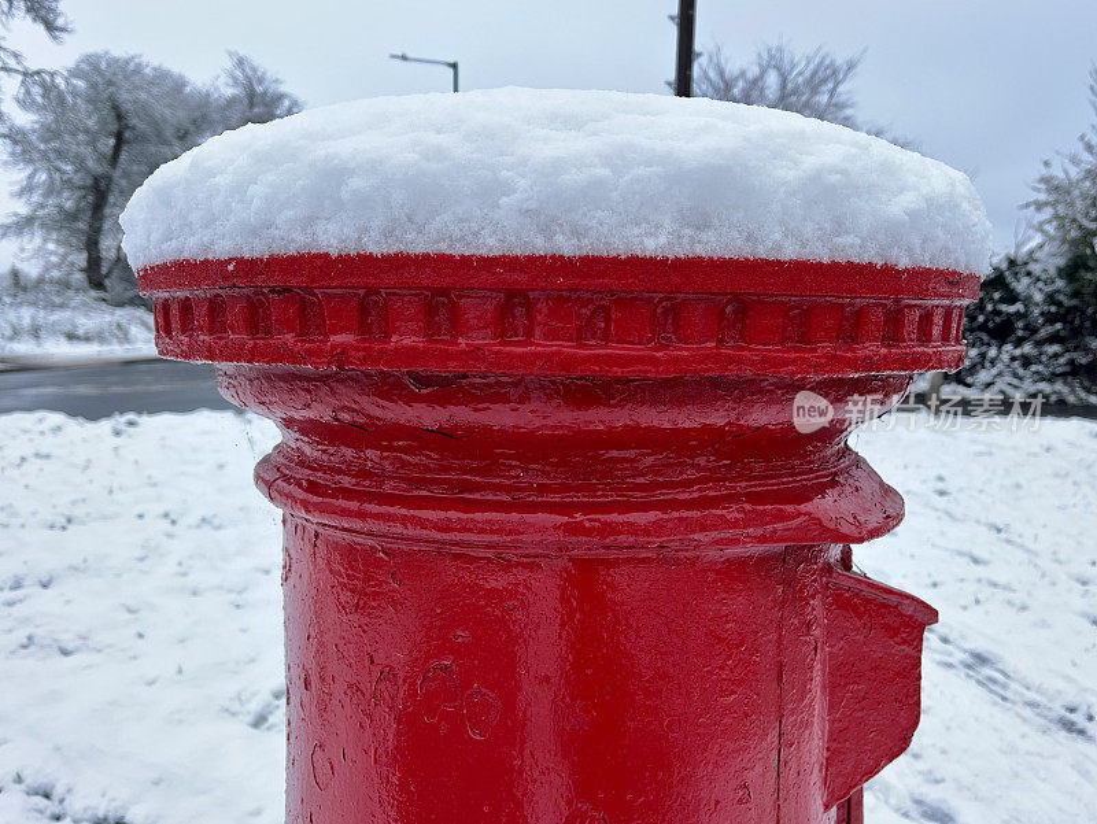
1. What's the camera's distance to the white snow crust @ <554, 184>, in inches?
The white snow crust @ <554, 184> sits about 25.7 in away.
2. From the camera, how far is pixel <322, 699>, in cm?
86.4 cm from the camera.
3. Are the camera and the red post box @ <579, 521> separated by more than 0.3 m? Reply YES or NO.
YES
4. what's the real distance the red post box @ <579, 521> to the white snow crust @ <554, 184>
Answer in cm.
About 23.6 cm.
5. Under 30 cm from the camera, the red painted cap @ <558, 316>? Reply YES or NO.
NO
